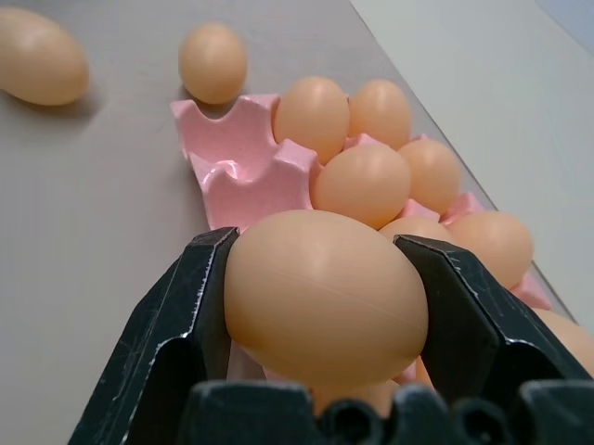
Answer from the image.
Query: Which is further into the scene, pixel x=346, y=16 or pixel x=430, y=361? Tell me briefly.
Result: The farther one is pixel x=346, y=16.
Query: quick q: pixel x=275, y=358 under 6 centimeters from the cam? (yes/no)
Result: no
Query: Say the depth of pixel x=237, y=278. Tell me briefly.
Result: Close to 7.9 centimeters.
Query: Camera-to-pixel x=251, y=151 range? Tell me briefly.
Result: Close to 18.7 centimeters.
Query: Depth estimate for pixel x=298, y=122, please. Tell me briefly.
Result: Close to 18.3 centimeters.
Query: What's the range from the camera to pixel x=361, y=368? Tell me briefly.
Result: About 7.4 centimeters.
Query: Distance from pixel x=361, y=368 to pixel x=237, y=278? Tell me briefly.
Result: Straight line: 3.2 centimeters.
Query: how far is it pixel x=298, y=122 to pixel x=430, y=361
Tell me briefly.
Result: They're about 13.4 centimeters apart.
